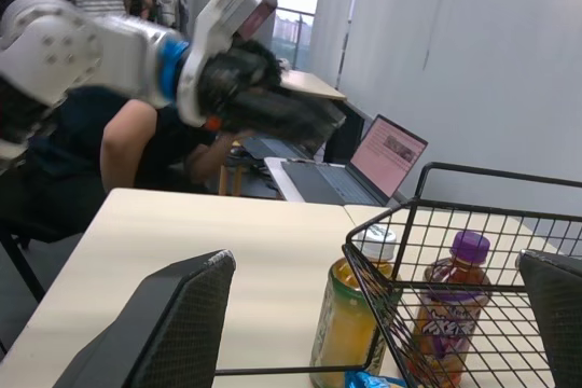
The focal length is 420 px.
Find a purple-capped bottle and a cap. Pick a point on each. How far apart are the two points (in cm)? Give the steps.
Purple-capped bottle: pixel (448, 310), depth ≈ 34.2 cm
Cap: pixel (470, 246), depth ≈ 34.0 cm
Difference across the image ≈ 5.5 cm
Depth difference = 34.2 − 34.0 = 0.2 cm
Straight-line distance = √(difference across the image² + depth difference²) = √(5.5² + 0.2²) = 5.5 cm
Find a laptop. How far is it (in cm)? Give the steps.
Position in the image: (389, 151)
Opposite edges: (304, 198), (422, 140)
Size in pixels = √((422 − 304)² + (198 − 140)²) = 131 px
True size ≈ 35.7 cm
Distance from the camera = focal length × true size ÷ size in pixels = 420 × 35.7 ÷ 131 = 114.5 cm
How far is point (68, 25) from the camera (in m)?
0.29
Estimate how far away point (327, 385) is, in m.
0.36
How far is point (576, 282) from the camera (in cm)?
8.0
